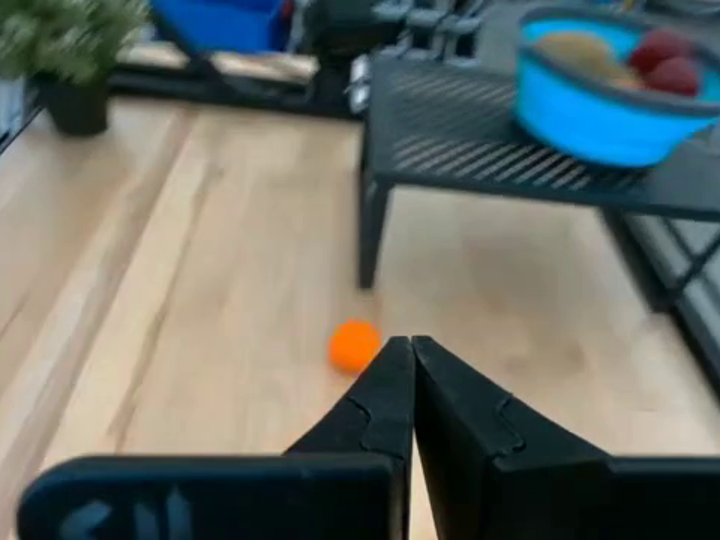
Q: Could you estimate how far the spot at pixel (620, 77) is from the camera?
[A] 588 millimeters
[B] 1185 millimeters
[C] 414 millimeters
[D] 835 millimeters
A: C
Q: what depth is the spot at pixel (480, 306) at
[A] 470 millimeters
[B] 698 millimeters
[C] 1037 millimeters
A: A
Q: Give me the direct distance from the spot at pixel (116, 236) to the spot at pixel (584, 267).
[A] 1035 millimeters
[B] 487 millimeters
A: B
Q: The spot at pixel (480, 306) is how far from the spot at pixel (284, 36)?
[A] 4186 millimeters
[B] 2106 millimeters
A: B
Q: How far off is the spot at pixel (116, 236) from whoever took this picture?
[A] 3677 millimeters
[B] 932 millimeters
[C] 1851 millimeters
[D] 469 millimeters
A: D
